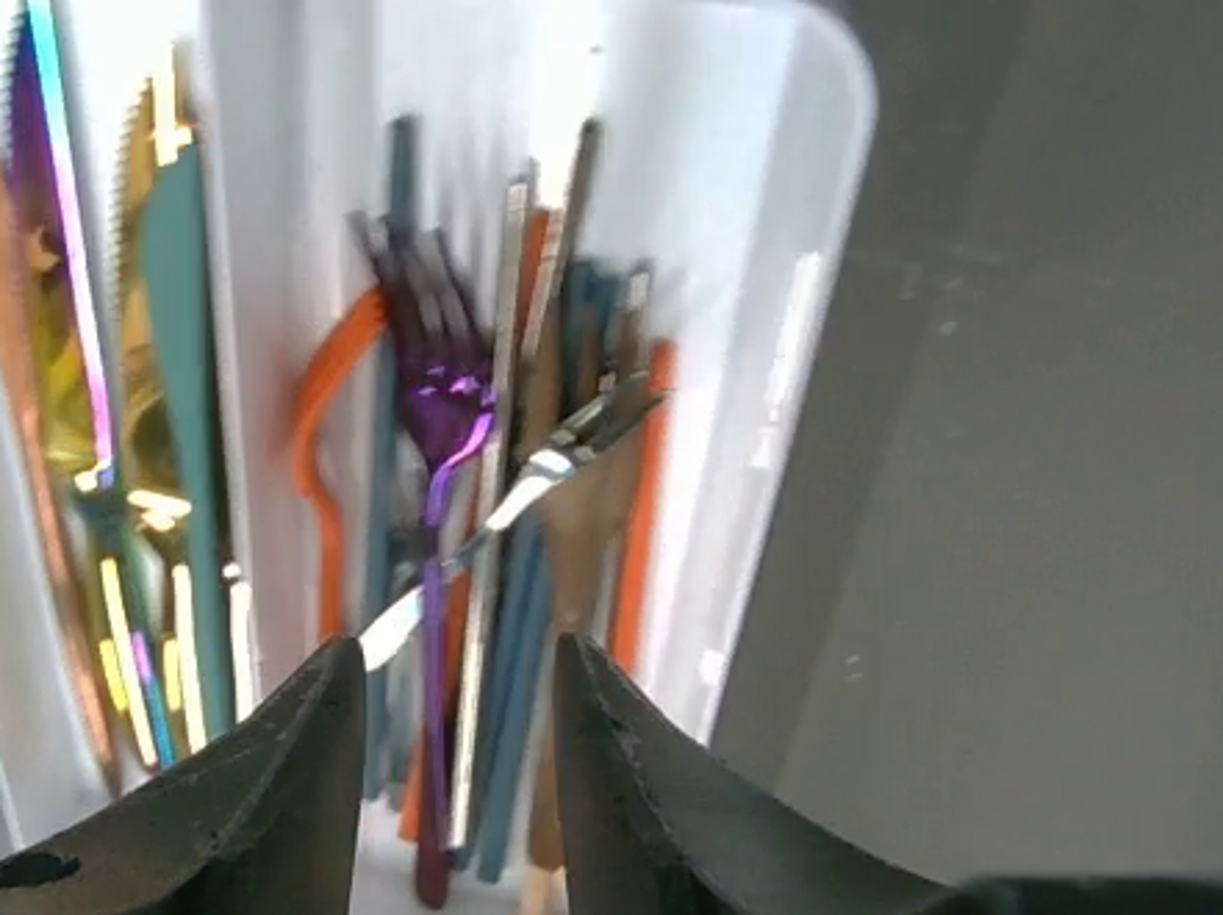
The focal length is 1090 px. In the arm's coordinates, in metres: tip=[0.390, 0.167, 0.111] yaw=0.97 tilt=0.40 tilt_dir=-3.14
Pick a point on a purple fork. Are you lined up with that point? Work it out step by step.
Purple fork: pixel (445, 400)
Where the gripper would land: (559, 399)
Offset right in the picture ≈ -0.024 m
Offset up in the picture ≈ -0.002 m
Picture right, in the arm's axes = (cos(yaw), sin(yaw)) = (cos(0.97), sin(0.97)) = (0.565, 0.825)
Picture up, in the arm's axes = (-sin(yaw), cos(yaw)) = (-0.825, 0.565)
Move = offset right × picture right + offset up × picture up = -0.024 × (0.565, 0.825) + (-0.002) × (-0.825, 0.565) = (-0.012, -0.021) m
Goal = tip + move = (0.390, 0.167) + (-0.012, -0.021) = (0.378, 0.146) m
Length of the move = √((-0.012)² + (-0.021)²) = 0.024 m
Lined up (within 0.02 m)? 0.024 ≥ 0.02, so no
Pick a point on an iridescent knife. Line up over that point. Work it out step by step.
Iridescent knife: pixel (70, 339)
Where the gripper would land: (559, 399)
Offset right in the picture ≈ -0.112 m
Offset up in the picture ≈ 0.000 m
Picture right, in the arm's axes = (cos(yaw), sin(yaw)) = (cos(0.97), sin(0.97)) = (0.565, 0.825)
Picture up, in the arm's axes = (-sin(yaw), cos(yaw)) = (-0.825, 0.565)
Move = offset right × picture right + offset up × picture up = -0.112 × (0.565, 0.825) + 0.000 × (-0.825, 0.565) = (-0.063, -0.092) m
Goal = tip + move = (0.390, 0.167) + (-0.063, -0.092) = (0.327, 0.075) m
Length of the move = √((-0.063)² + (-0.092)²) = 0.112 m
Already lined up (within 0.02 m)? 0.112 ≥ 0.02, so no
